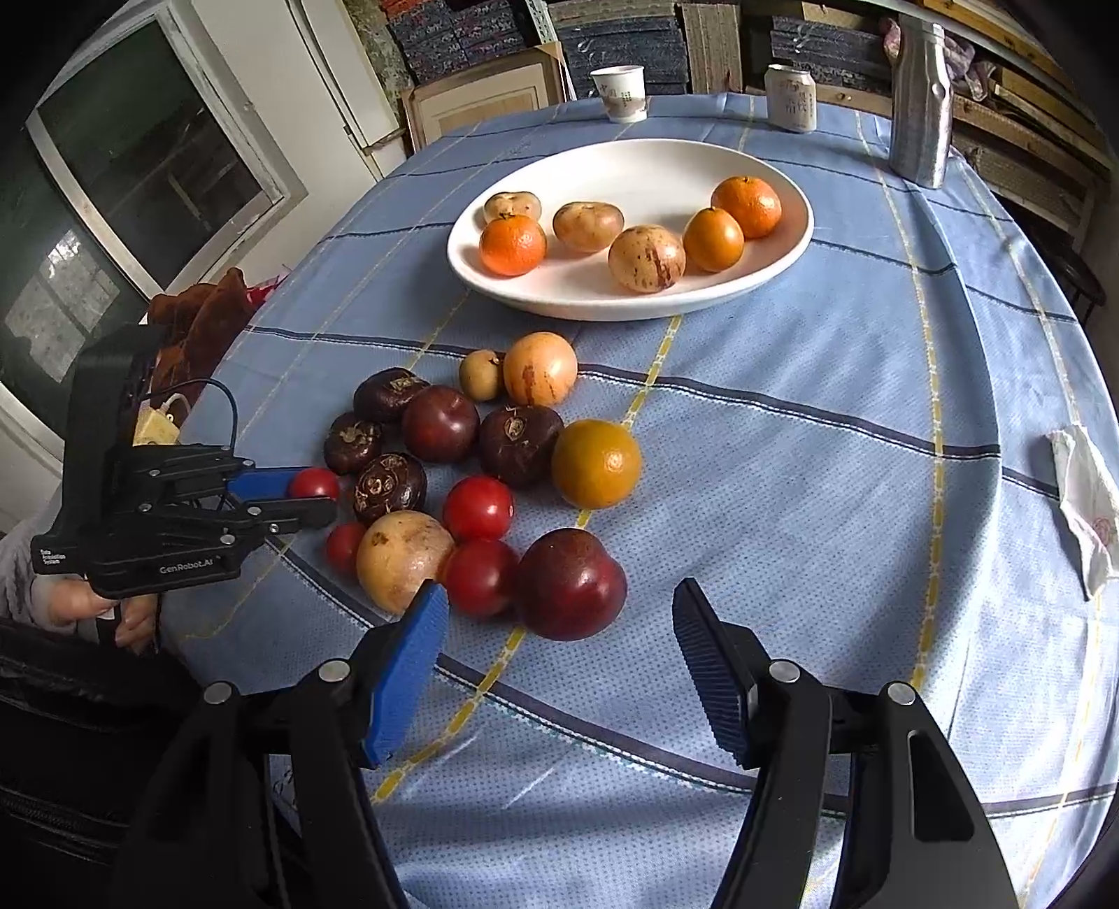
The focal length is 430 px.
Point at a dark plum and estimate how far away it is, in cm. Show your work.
Position in the image: (572, 584)
Edge pixels: (523, 624), (608, 553)
Apparent size = sqrt((608 - 523)^2 + (624 - 553)^2) = 111 px
Real size ≈ 3.9 cm
Depth = focal length * real size / apparent size = 430 * 3.9 / 111 = 15.1 cm
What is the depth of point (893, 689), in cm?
6.0
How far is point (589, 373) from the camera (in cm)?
22.5
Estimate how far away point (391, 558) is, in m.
0.158
